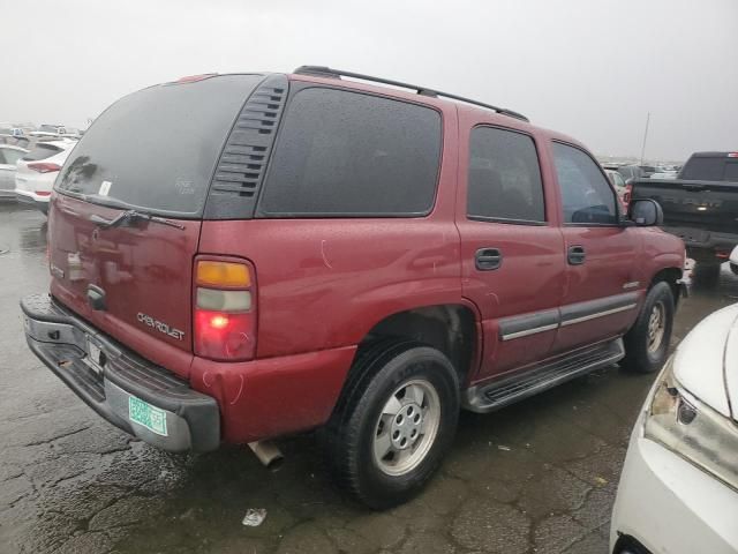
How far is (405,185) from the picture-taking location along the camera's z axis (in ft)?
8.12

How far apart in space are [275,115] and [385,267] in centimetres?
75

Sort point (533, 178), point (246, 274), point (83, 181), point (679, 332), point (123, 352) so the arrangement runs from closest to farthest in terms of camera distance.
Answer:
point (246, 274)
point (123, 352)
point (83, 181)
point (533, 178)
point (679, 332)

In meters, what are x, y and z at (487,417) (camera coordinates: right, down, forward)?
(0.77, 0.92, 3.56)

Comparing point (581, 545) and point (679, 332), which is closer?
point (581, 545)

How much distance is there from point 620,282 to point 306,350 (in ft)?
8.58

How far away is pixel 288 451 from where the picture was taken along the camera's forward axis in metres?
3.01

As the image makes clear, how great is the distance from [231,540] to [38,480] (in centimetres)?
108

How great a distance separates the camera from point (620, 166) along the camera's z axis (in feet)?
66.3

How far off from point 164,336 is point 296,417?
608 millimetres

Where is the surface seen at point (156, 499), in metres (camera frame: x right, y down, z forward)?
(-0.99, 1.03, 2.53)

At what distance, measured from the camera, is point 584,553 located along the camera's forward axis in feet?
7.59

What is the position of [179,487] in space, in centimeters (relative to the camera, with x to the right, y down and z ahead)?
(-92, 102, 263)

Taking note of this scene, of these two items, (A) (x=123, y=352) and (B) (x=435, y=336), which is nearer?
(A) (x=123, y=352)

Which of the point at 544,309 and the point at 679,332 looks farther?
the point at 679,332

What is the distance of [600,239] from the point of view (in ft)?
11.6

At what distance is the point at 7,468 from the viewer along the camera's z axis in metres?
2.72

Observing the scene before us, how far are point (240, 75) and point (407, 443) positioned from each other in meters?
1.83

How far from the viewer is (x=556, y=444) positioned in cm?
324

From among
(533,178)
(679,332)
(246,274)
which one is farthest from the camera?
(679,332)

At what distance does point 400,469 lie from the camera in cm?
259

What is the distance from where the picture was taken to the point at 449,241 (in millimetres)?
2533

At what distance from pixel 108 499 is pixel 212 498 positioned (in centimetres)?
47
